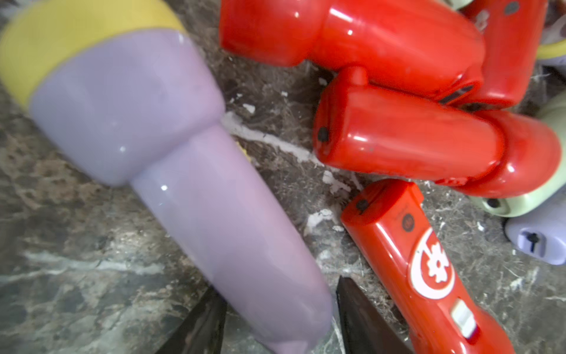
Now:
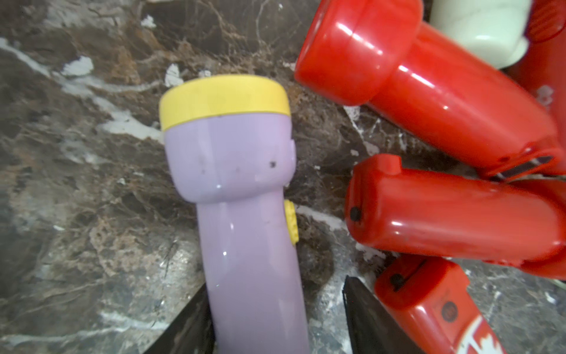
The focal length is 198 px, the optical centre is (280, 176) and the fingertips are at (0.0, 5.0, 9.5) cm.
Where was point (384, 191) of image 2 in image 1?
[351, 102]
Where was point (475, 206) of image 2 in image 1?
[430, 125]
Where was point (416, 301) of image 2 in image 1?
[380, 217]
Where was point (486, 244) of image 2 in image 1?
[438, 162]
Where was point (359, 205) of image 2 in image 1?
[327, 125]
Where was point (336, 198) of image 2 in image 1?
[304, 128]
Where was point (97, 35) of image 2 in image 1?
out of view
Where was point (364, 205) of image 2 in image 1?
[332, 123]
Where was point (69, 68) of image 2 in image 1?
out of view
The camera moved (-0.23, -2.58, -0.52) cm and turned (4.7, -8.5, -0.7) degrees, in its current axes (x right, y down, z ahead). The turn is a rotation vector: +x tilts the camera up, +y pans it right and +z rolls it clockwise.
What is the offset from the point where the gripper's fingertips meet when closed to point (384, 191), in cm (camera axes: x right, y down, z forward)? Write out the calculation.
In image 1: (351, 102)
Lens distortion: small
Without the rotation = (351, 102) rotated by (-4.7, 8.5, 0.7) degrees = (385, 117)
Disparity in y = 117 − 191 = -74 px
Pixels from centre = 117 − 176 = -59 px
Depth = (focal length × move down − pixels from centre × move ahead) / disparity = (198 × (-2.58) − (-59) × (-0.52)) / (-74) = (-510.84 − 30.68) / (-74) = -541.52 / (-74) = 7.3 cm
Right of the camera = (x − centre x) × depth / focal length = (384 − 280) × 7.3 / 198 = 3.8 cm
Down from the camera = (y − centre y) × depth / focal length = (191 − 176) × 7.3 / 198 = 0.6 cm
Offset = (right, down, depth) − fingertips = (3.8, 0.6, 7.3) − (0.0, 5.0, 9.5) = (3.8, -4.4, -2.2) cm
Between the fingers? no
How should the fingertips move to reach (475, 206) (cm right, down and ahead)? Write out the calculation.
In image 1: (430, 125)
Lens distortion: small
Without the rotation = (430, 125) rotated by (-4.7, 8.5, 0.7) degrees = (480, 138)
Disparity in y = 138 − 206 = -68 px
Pixels from centre = 138 − 176 = -38 px
Depth = (focal length × move down − pixels from centre × move ahead) / disparity = (198 × (-2.58) − (-38) × (-0.52)) / (-68) = (-510.84 − 19.76) / (-68) = -530.6 / (-68) = 7.8 cm
Right of the camera = (x − centre x) × depth / focal length = (475 − 280) × 7.8 / 198 = 7.7 cm
Down from the camera = (y − centre y) × depth / focal length = (206 − 176) × 7.8 / 198 = 1.2 cm
Offset = (right, down, depth) − fingertips = (7.7, 1.2, 7.8) − (0.0, 5.0, 9.5) = (7.7, -3.8, -1.7) cm
Between the fingers? no
